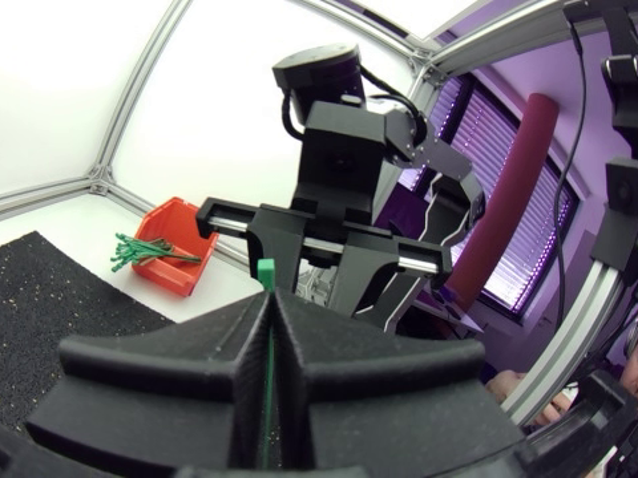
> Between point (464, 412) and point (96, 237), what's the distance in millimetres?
696mm
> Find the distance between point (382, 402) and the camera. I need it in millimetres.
40mm
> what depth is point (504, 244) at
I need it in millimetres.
2159mm
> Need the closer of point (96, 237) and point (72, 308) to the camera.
point (72, 308)
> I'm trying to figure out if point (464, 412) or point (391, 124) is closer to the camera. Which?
point (464, 412)
